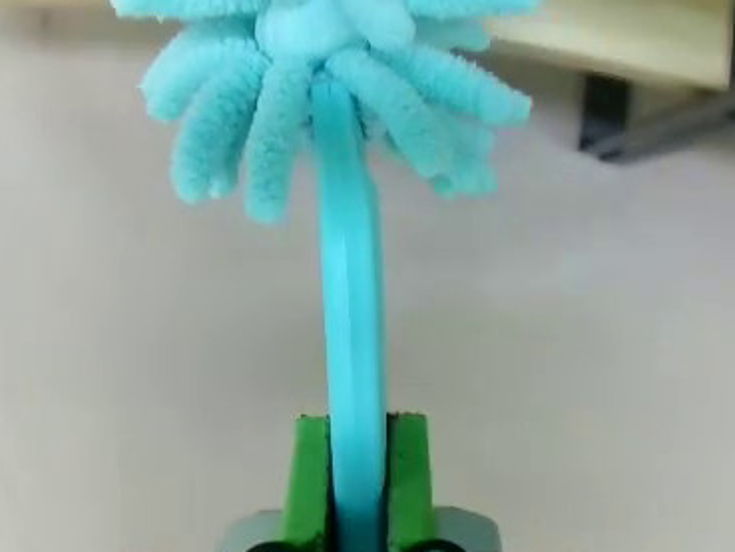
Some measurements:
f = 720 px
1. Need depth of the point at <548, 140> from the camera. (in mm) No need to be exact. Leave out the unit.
333
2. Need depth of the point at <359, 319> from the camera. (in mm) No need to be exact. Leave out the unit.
115
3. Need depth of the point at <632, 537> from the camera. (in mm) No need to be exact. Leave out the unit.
347
